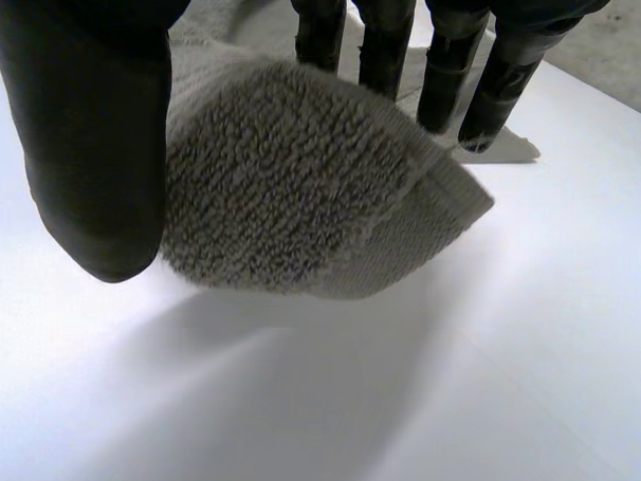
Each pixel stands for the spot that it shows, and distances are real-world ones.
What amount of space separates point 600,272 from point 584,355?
0.232 feet

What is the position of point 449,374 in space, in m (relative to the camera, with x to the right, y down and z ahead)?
(0.059, 0.061, 0.191)

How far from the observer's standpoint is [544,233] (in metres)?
0.269

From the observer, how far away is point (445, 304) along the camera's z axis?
213 mm

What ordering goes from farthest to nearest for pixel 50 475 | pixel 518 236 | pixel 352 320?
1. pixel 518 236
2. pixel 352 320
3. pixel 50 475

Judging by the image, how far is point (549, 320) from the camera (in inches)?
8.75

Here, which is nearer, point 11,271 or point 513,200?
point 11,271

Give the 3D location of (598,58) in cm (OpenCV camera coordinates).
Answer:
(36.4, -23.9, 54.7)

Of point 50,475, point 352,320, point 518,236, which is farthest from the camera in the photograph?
point 518,236

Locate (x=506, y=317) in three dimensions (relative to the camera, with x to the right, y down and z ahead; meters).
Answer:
(0.096, 0.040, 0.217)

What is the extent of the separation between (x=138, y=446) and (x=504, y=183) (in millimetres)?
271

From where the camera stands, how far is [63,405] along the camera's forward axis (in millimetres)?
152

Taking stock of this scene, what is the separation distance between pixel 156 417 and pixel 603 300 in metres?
0.243

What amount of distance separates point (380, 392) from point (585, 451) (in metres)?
0.092

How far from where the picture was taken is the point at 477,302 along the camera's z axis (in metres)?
0.218

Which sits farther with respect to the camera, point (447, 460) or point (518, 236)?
point (518, 236)

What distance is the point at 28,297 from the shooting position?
17.2 centimetres

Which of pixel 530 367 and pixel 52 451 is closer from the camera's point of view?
pixel 52 451

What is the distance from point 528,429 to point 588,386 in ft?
0.149

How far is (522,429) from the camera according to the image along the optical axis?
181 millimetres

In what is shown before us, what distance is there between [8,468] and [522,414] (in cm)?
20.1

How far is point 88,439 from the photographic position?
144mm

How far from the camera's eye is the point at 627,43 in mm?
523
